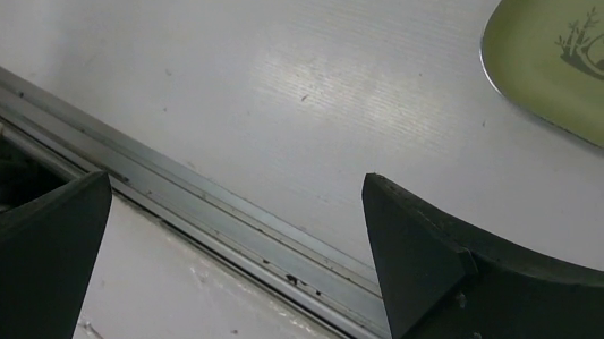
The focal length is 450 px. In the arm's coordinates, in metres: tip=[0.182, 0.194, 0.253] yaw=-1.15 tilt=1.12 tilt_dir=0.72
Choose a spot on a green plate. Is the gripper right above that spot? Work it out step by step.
Green plate: at (542, 45)
Spot straight below the gripper: (400, 194)
Error right in the picture ≈ 0.103 m
Error up in the picture ≈ 0.103 m
Picture right, in the arm's axes = (cos(yaw), sin(yaw)) = (cos(-1.15), sin(-1.15)) = (0.408, -0.913)
Picture up, in the arm's axes = (-sin(yaw), cos(yaw)) = (0.913, 0.408)
Move = error right · picture right + error up · picture up = 0.103 · (0.408, -0.913) + 0.103 · (0.913, 0.408) = (0.136, -0.052) m
Goal = tip + move = (0.182, 0.194) + (0.136, -0.052) = (0.318, 0.142) m
Length of the move = √(0.136² + (-0.052)²) = 0.146 m
Lined up (within 0.02 m)? 0.146 ≥ 0.02, so no
